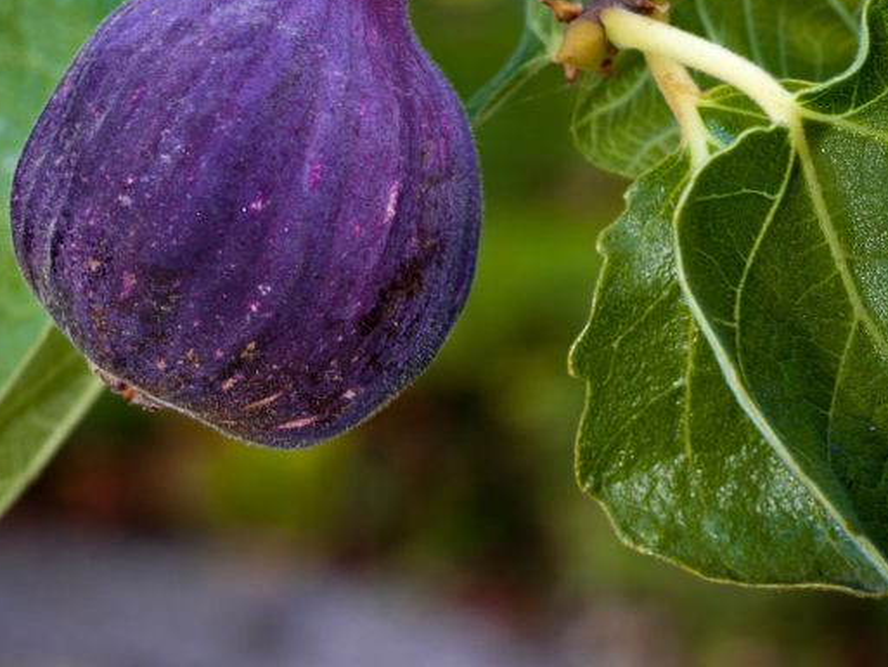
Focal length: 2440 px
Using depth, how far is the purple fig at x=267, y=174 from the green leaf at x=686, y=425 in mm? Answer: 60 mm.
How far is the purple fig from me, looking through this camera in mm? Answer: 220 mm.
Report the depth value at the green leaf at x=686, y=425. Give it in mm. Answer: 254 mm.
